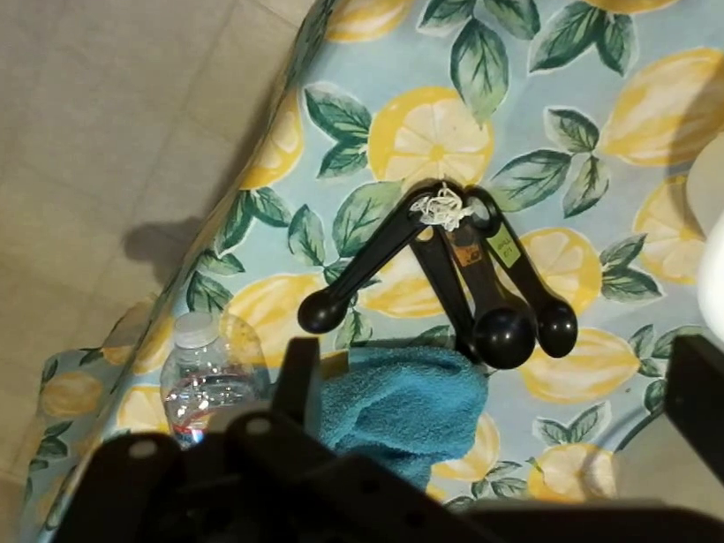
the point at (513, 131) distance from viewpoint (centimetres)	37.8
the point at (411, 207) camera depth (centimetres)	39.4
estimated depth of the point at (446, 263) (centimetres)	41.9
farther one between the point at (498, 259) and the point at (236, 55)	point at (236, 55)
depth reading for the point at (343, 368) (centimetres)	46.6
